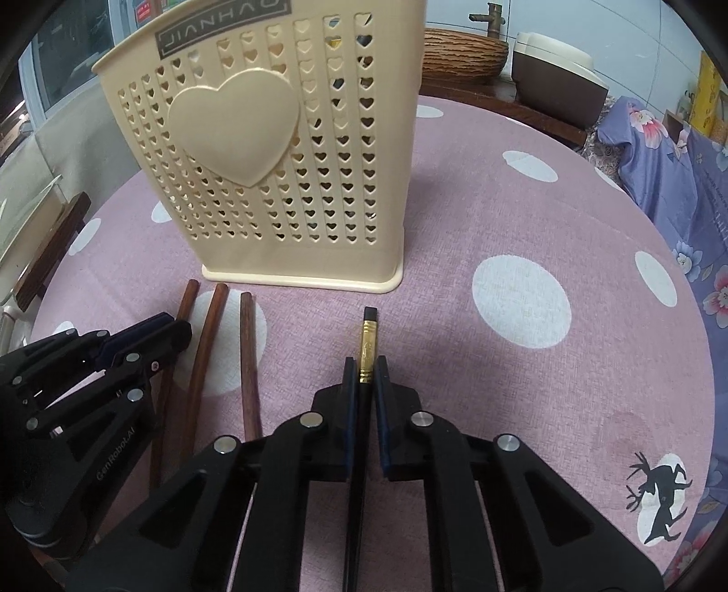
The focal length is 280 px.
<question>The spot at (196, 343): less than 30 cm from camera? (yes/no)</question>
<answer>yes</answer>
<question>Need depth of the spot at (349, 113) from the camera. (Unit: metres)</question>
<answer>About 0.077 m from the camera.</answer>
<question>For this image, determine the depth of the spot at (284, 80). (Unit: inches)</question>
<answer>I'd estimate 2.6 in.</answer>
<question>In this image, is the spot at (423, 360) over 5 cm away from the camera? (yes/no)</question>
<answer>yes</answer>
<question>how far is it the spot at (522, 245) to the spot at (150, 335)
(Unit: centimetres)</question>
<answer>23.6 cm or so.</answer>
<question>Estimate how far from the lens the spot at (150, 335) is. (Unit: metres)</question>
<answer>Roughly 0.107 m.</answer>
